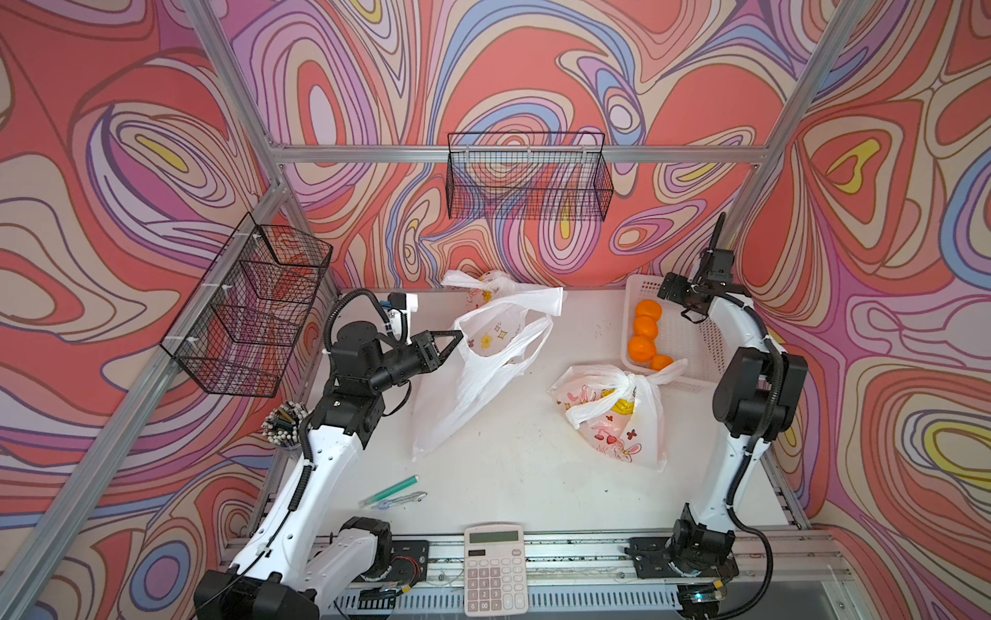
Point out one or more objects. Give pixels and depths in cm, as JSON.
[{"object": "printed white plastic bag", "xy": [620, 413], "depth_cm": 83.2}, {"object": "cup of pens", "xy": [282, 422], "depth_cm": 77.1}, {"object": "white desk calculator", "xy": [495, 562], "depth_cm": 73.0}, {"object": "green pen", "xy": [365, 501], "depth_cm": 81.2}]
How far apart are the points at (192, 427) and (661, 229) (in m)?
1.211
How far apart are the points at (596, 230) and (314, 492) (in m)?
0.964
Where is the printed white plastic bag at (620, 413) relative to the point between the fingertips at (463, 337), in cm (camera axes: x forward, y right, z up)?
13.5, 33.3, -17.0
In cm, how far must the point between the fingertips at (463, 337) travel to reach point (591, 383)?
32.3
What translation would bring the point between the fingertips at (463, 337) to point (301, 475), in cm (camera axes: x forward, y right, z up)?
-24.6, -17.0, -15.8
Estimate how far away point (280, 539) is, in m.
0.410
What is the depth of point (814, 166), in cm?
80.2
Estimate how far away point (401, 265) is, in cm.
119.0
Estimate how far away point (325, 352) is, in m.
0.529
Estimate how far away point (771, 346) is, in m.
0.582
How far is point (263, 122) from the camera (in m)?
0.855
